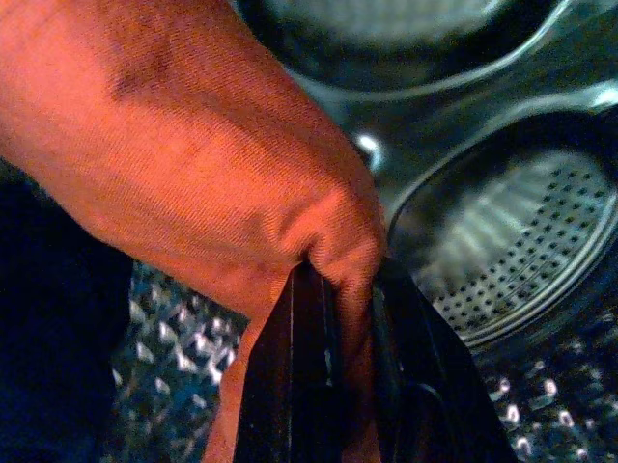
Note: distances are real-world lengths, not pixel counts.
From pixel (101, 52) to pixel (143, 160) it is 3 cm.
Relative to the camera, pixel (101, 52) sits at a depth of 9 cm.
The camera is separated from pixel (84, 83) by 9 cm.
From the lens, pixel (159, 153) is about 9 cm away.
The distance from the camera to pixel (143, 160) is 9 cm.
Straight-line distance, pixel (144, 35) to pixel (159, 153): 3 cm.
